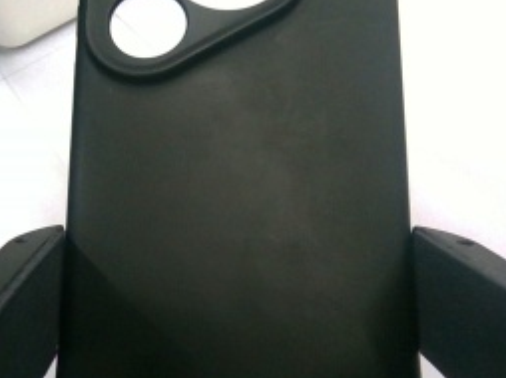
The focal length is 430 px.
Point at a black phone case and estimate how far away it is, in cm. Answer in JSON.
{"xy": [238, 365], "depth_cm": 8.2}
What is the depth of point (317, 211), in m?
0.083
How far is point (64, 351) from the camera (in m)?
0.083
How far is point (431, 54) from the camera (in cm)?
25.4
